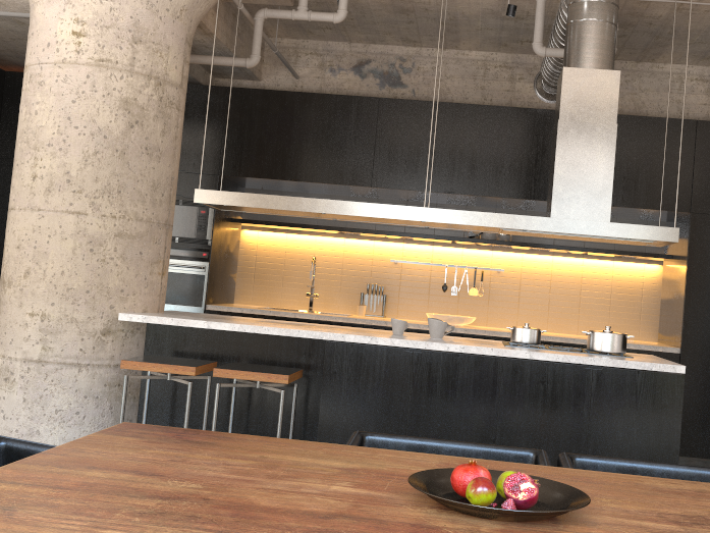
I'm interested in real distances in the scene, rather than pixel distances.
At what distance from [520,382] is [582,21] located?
2.38 m

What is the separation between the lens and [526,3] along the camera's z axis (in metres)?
7.65

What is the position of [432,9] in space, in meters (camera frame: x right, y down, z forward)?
(0.70, -2.32, 8.09)

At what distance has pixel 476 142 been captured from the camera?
826cm

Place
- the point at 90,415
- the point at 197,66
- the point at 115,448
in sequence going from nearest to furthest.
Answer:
the point at 115,448 < the point at 90,415 < the point at 197,66

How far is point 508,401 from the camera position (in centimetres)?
545

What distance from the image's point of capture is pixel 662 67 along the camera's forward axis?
907 cm

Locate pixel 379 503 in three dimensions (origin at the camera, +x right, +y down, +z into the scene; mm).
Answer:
(58, 550, 2113)

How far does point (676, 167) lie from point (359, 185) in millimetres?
2899

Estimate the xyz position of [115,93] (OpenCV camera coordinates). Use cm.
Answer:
(-154, -111, 586)

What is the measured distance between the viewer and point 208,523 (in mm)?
1840

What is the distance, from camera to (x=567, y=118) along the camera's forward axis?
226 inches

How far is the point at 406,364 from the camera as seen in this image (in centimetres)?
553

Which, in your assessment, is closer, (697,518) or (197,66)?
(697,518)

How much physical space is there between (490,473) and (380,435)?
35.7 inches

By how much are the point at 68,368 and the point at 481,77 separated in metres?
5.36

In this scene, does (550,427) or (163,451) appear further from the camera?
(550,427)

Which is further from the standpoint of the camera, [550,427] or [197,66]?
[197,66]

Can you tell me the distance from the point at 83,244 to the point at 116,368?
83cm

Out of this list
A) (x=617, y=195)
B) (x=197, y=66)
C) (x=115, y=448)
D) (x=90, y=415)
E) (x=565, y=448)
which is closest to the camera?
(x=115, y=448)

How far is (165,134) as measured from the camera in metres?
6.12

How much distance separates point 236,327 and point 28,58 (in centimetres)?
230

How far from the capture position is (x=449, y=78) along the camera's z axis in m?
9.34
